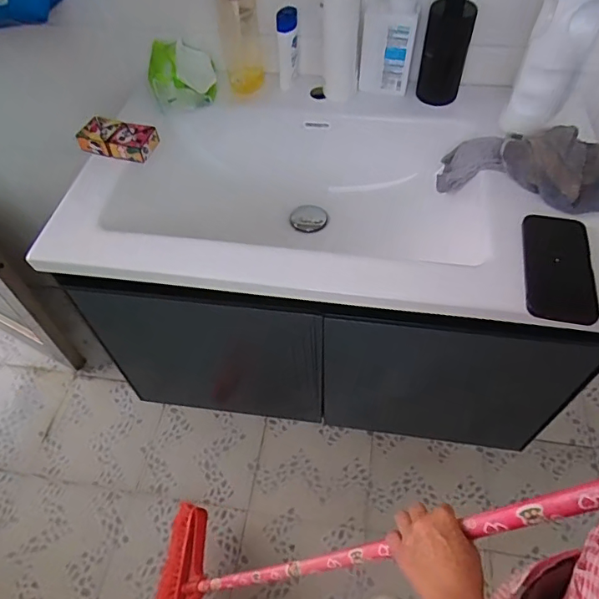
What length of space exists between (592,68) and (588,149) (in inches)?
9.21

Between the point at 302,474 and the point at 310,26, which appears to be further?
the point at 302,474

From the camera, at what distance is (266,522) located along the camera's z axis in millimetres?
1215

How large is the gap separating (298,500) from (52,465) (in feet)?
2.18

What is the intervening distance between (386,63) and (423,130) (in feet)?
0.42

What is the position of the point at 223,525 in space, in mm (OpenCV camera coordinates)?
(-189, 562, 1203)

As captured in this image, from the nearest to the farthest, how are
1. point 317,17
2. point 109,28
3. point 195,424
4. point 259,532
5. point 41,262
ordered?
point 41,262 → point 317,17 → point 109,28 → point 259,532 → point 195,424

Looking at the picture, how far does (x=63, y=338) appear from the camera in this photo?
1320mm

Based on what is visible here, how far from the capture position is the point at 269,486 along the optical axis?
4.166ft

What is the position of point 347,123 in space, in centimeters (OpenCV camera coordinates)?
(8.4, -31.1, 84.6)

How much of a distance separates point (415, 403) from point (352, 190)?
423mm

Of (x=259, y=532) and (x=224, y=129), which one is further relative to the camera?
(x=259, y=532)

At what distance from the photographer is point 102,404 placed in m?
1.40

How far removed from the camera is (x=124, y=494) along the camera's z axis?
125.4 centimetres

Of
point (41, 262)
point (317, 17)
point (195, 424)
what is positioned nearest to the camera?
point (41, 262)

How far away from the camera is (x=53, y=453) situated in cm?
131.2

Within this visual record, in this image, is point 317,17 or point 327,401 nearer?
point 317,17

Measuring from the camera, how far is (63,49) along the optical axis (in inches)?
35.94

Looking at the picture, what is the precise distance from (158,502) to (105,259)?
83.8cm

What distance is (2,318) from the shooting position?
4.657ft

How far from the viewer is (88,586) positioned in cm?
113.4

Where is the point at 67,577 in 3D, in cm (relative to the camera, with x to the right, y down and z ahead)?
(-54.7, 65.6, 114.0)

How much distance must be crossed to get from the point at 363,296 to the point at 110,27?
69.1 centimetres
